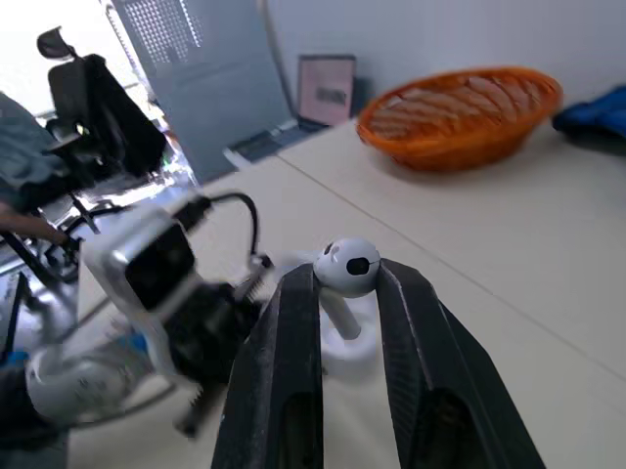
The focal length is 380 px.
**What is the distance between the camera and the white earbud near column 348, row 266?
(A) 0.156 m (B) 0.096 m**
(B) 0.096 m

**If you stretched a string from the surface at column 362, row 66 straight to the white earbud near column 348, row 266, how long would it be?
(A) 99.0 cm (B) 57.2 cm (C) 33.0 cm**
(A) 99.0 cm

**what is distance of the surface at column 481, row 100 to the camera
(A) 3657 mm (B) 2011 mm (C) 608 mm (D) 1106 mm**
(C) 608 mm

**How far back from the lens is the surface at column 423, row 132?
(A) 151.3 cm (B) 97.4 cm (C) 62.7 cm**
(C) 62.7 cm

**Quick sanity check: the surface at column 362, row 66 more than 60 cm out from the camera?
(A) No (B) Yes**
(B) Yes

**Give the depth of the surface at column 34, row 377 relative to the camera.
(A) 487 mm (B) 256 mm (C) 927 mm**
(B) 256 mm

